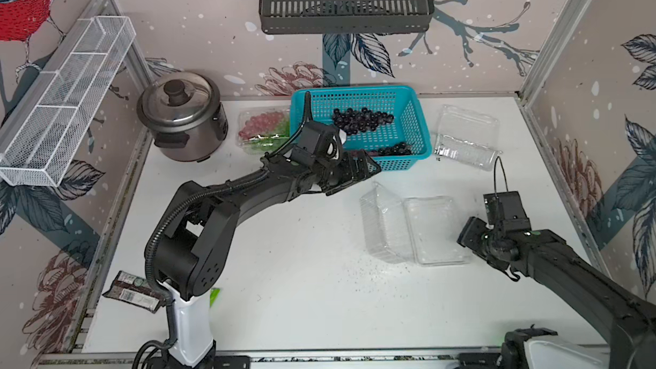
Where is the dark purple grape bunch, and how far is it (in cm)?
(351, 122), 112.9 cm
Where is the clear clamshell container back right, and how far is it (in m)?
(467, 138), 1.134 m
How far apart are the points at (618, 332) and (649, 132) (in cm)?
51.5
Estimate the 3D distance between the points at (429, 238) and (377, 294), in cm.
18.5
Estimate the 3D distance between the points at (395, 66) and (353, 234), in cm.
54.1
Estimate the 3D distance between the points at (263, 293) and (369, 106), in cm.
58.7
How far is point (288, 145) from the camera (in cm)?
76.6
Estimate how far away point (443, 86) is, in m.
1.260
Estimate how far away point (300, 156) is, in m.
0.758
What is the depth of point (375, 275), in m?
0.881
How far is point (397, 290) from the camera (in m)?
0.861
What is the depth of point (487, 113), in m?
1.194
